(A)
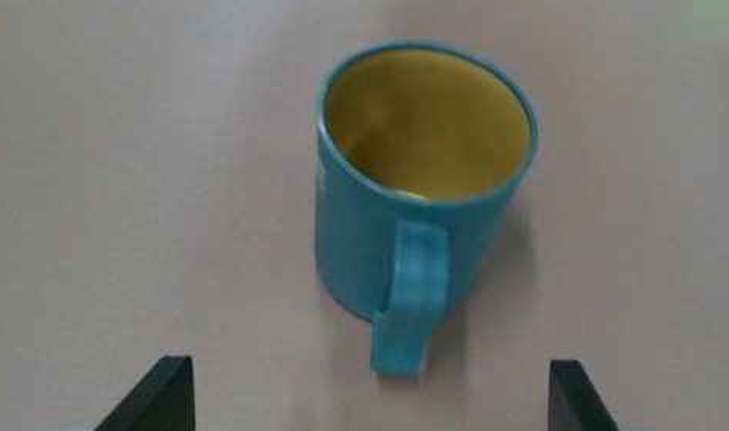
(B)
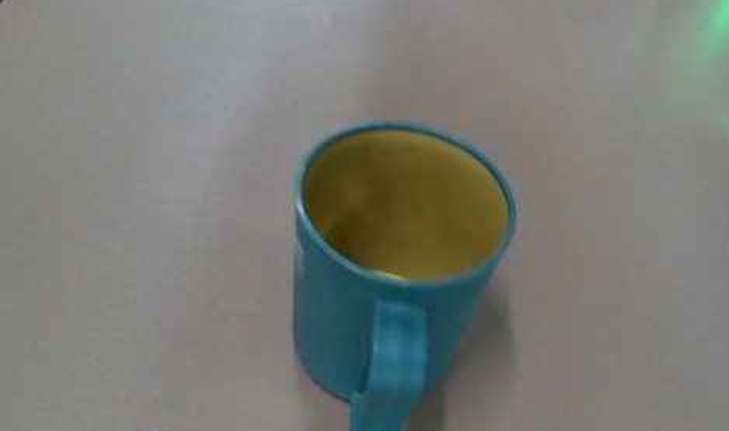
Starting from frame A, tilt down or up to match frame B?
Up
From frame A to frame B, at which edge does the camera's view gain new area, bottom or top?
Top
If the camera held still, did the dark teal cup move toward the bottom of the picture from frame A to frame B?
Yes
